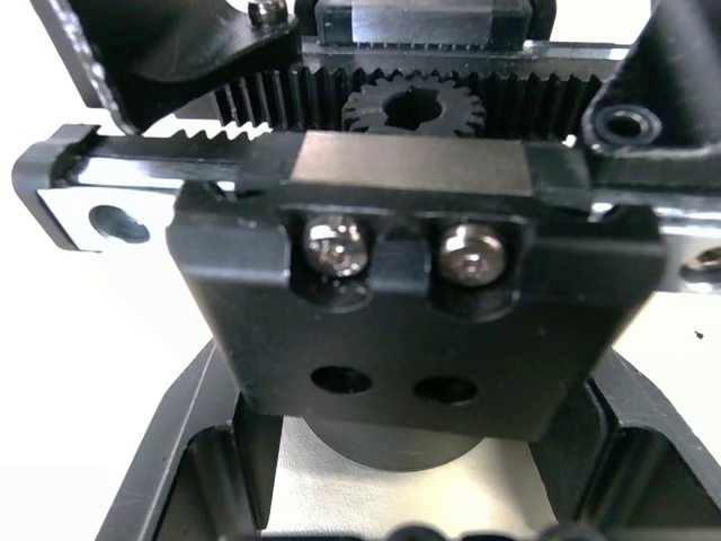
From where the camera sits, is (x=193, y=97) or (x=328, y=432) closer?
(x=193, y=97)

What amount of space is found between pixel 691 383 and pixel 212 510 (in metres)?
0.10

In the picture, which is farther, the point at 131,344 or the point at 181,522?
the point at 131,344

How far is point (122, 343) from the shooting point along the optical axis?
0.10m

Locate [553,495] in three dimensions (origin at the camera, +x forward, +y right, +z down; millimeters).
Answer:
(70, 31, 37)

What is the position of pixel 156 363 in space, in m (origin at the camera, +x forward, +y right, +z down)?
(0.100, -0.047, 0.022)

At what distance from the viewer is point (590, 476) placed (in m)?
0.06

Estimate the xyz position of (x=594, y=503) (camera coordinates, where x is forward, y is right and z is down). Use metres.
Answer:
(0.064, 0.035, 0.035)

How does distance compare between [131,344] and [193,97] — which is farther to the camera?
[131,344]

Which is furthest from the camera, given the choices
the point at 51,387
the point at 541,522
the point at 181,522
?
the point at 51,387

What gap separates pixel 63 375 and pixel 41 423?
0.01 meters

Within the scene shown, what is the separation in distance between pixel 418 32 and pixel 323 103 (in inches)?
0.73

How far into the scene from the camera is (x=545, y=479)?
2.82 inches

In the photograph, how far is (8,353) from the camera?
107 mm

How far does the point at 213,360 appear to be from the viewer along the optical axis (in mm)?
71

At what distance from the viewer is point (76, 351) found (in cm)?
10.5

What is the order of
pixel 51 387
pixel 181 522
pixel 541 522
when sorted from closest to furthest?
pixel 181 522, pixel 541 522, pixel 51 387

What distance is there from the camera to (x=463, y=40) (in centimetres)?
6.6

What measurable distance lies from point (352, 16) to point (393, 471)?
0.08 metres

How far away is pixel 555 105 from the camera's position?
0.06m

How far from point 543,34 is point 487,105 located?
0.02 meters

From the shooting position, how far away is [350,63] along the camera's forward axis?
0.213ft
